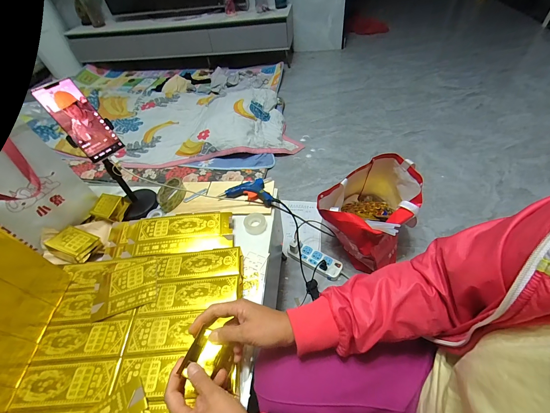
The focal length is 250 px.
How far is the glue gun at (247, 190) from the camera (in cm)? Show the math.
Opposite edges: (226, 189), (278, 201)
Real span across the view ≈ 14.5 cm
Apparent span = √((278 − 226)² + (201 − 189)²) = 53 px
Distance from the camera = focal length × real span / apparent span = 250 × 14.5 / 53 = 68.4 cm
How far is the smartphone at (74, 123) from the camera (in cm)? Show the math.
Opposite edges: (51, 82), (108, 156)
Real span across the view ≈ 18.6 cm
Apparent span = √((108 − 51)² + (156 − 82)²) = 93 px
Distance from the camera = focal length × real span / apparent span = 250 × 18.6 / 93 = 50.0 cm
